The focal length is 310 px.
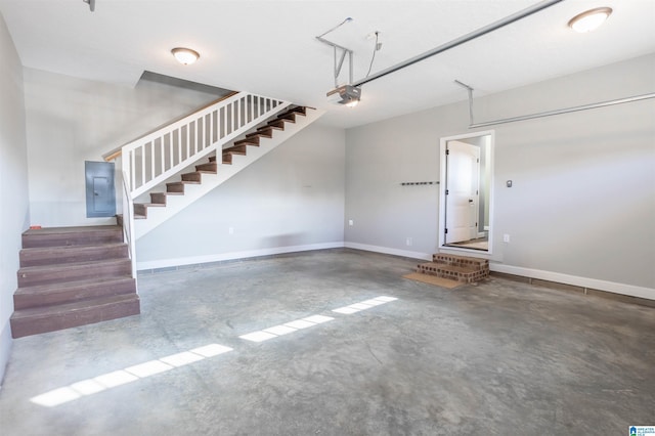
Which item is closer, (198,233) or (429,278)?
(429,278)

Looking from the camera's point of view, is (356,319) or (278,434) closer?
(278,434)

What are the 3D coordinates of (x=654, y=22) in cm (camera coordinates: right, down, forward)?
(317, -190, 304)

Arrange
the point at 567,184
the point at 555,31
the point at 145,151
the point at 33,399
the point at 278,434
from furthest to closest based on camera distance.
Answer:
the point at 145,151 > the point at 567,184 > the point at 555,31 > the point at 33,399 > the point at 278,434

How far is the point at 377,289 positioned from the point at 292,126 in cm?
336

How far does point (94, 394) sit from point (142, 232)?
2680 millimetres

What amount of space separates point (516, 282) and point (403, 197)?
264 centimetres

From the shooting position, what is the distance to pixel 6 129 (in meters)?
2.94

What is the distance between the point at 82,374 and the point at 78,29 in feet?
10.7

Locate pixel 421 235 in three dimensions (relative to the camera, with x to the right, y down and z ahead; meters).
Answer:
(1.85, 0.35, 6.20)

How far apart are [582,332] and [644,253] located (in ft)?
5.71

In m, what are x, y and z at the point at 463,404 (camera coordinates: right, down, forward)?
(0.83, 1.14, 1.92)

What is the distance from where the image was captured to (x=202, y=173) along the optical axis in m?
4.76

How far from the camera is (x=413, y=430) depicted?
1.70 meters

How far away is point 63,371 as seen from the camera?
2.29 metres

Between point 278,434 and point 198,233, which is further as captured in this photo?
point 198,233

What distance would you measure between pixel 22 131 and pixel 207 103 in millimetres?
2655

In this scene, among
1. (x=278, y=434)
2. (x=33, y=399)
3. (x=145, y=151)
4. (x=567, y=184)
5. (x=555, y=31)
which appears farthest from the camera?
(x=145, y=151)

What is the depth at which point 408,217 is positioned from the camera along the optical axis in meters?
6.44

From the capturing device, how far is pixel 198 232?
18.9 feet

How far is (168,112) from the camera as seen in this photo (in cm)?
543

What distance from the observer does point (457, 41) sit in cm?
264

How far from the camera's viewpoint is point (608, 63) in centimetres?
399
